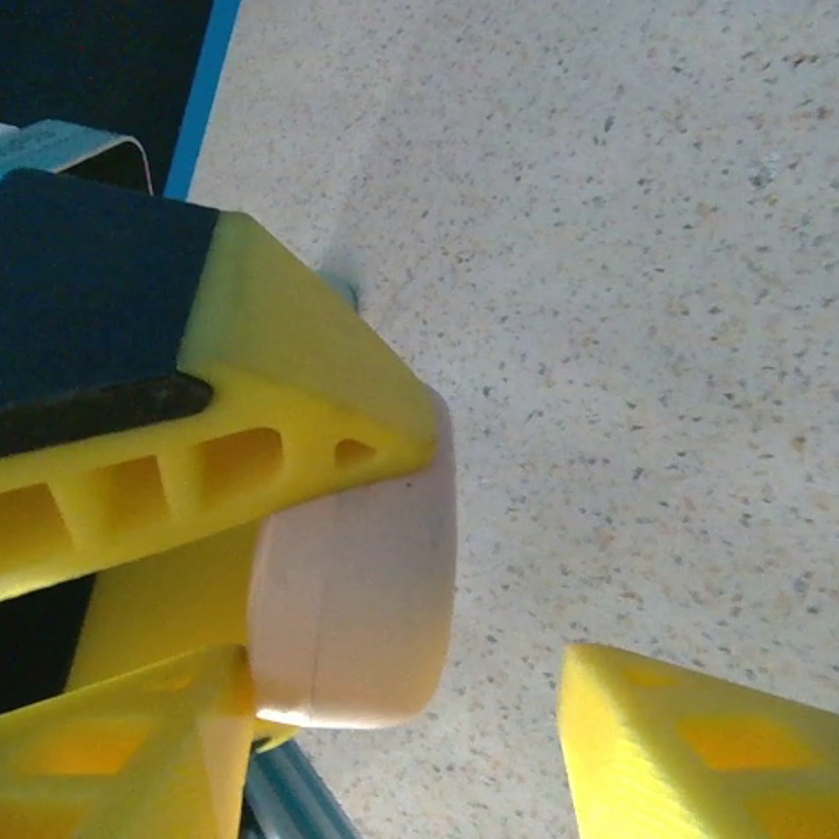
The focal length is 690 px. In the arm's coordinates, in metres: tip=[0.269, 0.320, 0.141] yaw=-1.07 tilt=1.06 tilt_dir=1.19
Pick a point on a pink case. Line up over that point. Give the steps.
Pink case: pixel (355, 596)
Where the gripper would land: (406, 680)
Offset right in the image ~ 0.006 m, after correcting for the viewing angle (in raw pixels, the point is left of the landing spot)
Offset up in the image ~ 0.011 m
Image right, in the arm's axes = (cos(yaw), sin(yaw)) = (cos(-1.07), sin(-1.07)) = (0.480, -0.877)
Image up, in the arm's axes = (-sin(yaw), cos(yaw)) = (0.877, 0.480)
Move = offset right * image right + offset up * image up = 0.006 * (0.480, -0.877) + 0.011 * (0.877, 0.480) = (0.013, 0.000) m
Target = tip + move = (0.269, 0.320) + (0.013, 0.000) = (0.282, 0.320) m
Length of the move = sqrt(0.013**2 + 0.000**2) = 0.013 m
Lined up before moving (within 0.02 m)? 0.013 < 0.02, so yes
